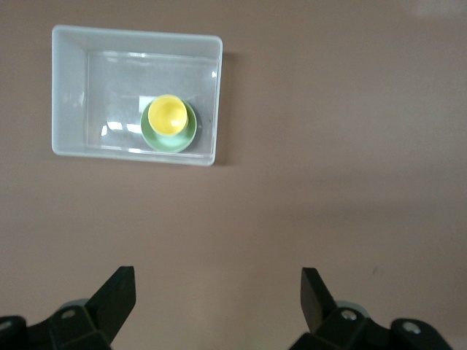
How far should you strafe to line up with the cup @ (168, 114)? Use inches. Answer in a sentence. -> Measured left/right from the fingertips, the cup @ (168, 114) sits 4.8 inches to the left.
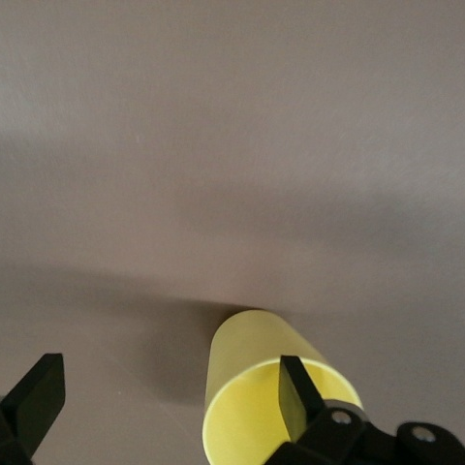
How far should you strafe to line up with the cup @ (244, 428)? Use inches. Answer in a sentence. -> Measured left/right from the fingertips, the cup @ (244, 428) sits 1.5 inches to the right.
